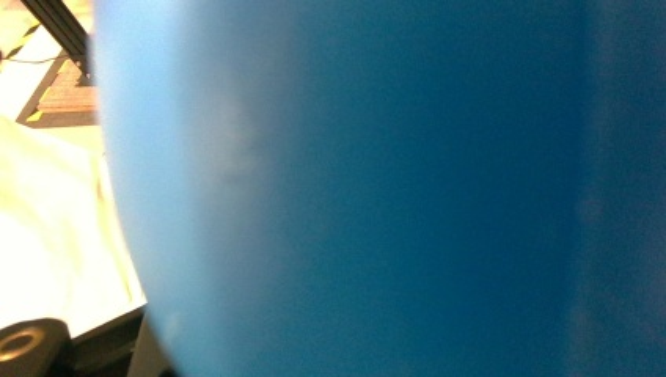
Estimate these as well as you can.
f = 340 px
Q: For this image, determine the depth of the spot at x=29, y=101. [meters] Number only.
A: 1.363
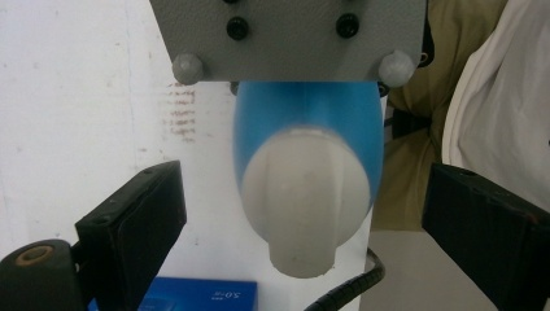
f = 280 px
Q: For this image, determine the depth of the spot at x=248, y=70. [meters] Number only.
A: 0.080
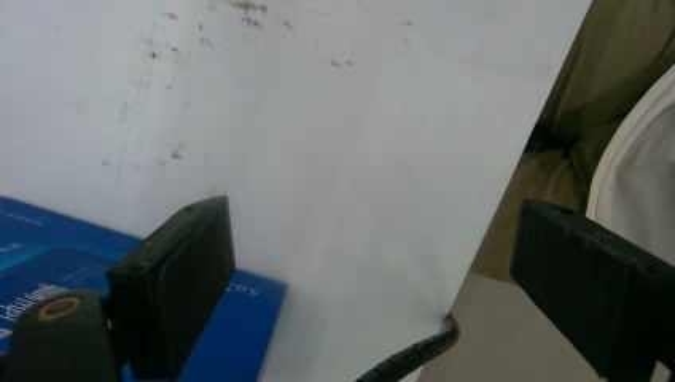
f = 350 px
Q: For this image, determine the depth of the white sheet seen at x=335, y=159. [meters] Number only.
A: 0.274
